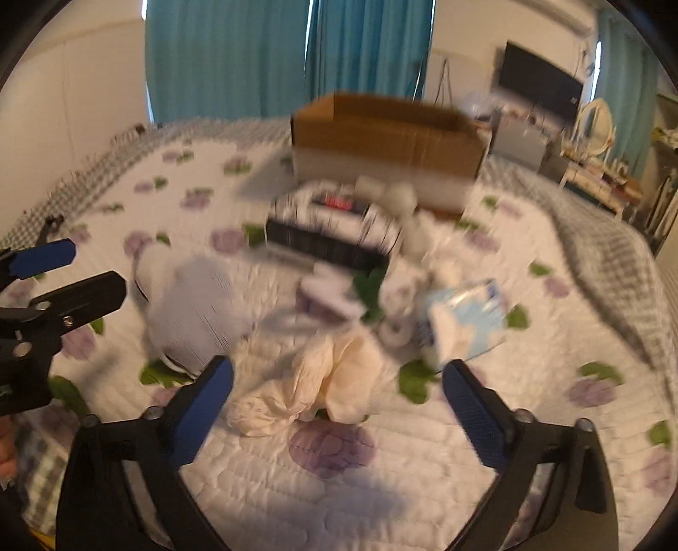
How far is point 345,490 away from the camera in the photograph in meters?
0.109

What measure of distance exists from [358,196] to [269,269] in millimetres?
106

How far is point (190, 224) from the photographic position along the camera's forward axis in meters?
0.278

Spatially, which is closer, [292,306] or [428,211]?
[292,306]

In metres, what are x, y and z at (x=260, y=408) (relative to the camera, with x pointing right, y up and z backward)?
(-0.040, -0.064, -0.119)

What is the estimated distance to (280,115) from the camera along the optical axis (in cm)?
150.0

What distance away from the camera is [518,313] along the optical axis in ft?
0.695

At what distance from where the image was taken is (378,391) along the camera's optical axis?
157mm

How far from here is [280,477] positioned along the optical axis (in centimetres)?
11.2

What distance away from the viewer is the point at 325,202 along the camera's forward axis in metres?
0.216

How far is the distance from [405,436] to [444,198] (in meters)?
0.250

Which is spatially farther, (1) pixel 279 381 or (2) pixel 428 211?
(2) pixel 428 211

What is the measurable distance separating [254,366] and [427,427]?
0.126 metres

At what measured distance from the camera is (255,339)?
18.9 cm

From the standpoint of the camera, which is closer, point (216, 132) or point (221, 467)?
point (221, 467)

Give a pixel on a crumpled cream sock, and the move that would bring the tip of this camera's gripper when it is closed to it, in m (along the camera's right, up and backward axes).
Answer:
(322, 382), offset (-0.009, -0.015, -0.002)

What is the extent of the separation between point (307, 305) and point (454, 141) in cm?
21.7

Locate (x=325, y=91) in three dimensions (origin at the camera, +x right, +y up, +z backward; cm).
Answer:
(-10.5, 158.6, -172.4)

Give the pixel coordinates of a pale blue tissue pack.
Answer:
(466, 326)
